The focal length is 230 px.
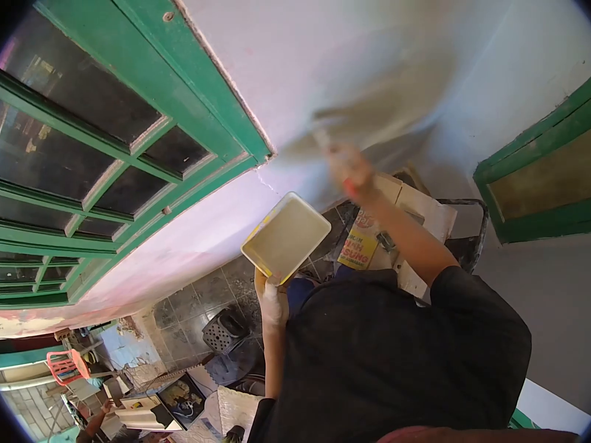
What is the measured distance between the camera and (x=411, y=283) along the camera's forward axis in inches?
25.59

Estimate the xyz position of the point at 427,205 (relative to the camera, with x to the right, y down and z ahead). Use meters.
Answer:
(0.449, -0.054, 0.681)

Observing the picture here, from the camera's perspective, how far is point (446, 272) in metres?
0.34

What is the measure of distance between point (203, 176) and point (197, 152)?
0.07 m

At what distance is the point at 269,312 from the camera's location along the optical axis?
423 mm

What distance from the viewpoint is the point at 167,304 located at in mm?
1588

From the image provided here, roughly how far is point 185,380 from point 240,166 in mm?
1447

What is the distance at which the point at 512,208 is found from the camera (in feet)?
1.97

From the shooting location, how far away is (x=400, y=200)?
69.3cm

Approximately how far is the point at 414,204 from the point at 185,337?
1832 millimetres

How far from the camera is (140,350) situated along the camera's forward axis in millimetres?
1621

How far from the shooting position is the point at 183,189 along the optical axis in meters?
0.49

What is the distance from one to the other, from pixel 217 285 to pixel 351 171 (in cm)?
143.2

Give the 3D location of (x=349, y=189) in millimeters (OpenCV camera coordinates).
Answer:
(103, -62, 427)

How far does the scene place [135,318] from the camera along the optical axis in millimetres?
1634

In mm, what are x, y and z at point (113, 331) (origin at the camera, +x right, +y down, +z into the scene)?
(-2082, 1232, 1724)

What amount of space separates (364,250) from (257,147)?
0.45 m
